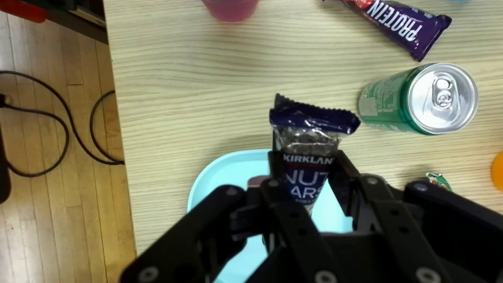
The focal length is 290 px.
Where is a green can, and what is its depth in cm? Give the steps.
Position in the image: (416, 98)
Endpoints: (411, 69), (425, 134)
Size in the image = √((425 - 411)² + (134 - 69)²) = 66 px
Physical size ≈ 5.2 cm
Distance = focal length × physical size / size in the image = 290 × 5.2 / 66 = 22.8 cm
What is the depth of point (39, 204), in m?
1.14
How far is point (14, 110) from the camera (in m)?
1.08
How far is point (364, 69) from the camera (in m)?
0.32
